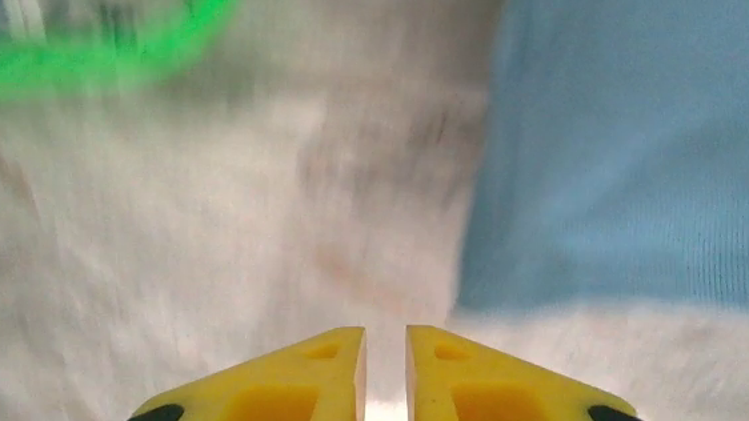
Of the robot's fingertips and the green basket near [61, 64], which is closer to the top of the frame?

The green basket near [61, 64].

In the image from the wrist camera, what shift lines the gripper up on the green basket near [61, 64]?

Left by 154 mm, up by 5 mm.

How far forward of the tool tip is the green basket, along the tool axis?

171 mm.

